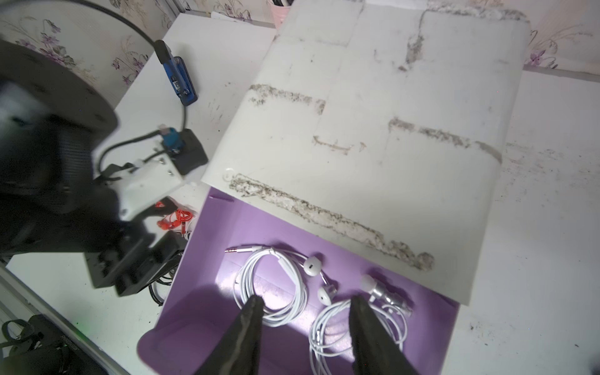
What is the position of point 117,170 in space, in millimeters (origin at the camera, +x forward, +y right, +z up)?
(194, -171, 14)

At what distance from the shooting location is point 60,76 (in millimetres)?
117

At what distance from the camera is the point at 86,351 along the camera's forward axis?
13.97 inches

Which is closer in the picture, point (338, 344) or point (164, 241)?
point (338, 344)

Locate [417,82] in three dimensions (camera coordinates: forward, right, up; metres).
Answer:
(0.145, 0.079, 0.067)

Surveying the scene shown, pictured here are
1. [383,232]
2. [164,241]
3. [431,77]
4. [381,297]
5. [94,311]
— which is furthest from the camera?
[94,311]

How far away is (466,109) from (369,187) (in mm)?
77

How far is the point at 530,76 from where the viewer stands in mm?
376

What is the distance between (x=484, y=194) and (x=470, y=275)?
0.04 meters

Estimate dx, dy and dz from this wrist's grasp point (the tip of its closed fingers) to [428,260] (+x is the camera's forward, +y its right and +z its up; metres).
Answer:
(0.020, 0.069, 0.013)

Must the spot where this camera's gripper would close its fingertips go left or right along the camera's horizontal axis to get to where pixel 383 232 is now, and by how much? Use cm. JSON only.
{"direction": "right", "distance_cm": 4.7}

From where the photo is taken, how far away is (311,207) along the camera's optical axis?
0.13 meters

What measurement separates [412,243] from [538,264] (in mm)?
324

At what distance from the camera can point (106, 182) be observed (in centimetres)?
18.3

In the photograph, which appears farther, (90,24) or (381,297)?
(90,24)

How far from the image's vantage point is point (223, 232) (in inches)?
8.04

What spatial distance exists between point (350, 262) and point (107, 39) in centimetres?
75.0

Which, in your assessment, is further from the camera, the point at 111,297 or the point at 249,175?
the point at 111,297

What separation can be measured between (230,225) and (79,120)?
0.415 ft

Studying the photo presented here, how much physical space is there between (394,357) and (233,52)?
2.012 ft

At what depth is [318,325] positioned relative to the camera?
0.582 ft

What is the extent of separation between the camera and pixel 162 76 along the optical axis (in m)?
0.54

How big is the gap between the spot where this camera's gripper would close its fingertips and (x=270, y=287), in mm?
116

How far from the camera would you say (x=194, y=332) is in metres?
0.19

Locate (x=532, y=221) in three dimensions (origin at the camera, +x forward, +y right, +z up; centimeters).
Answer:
(30.7, 33.6, -4.7)

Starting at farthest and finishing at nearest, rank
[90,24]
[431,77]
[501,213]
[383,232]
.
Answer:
[90,24] > [501,213] > [431,77] > [383,232]

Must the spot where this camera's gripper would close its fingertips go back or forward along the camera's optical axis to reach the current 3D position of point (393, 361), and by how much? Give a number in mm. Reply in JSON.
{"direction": "back", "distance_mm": 35}
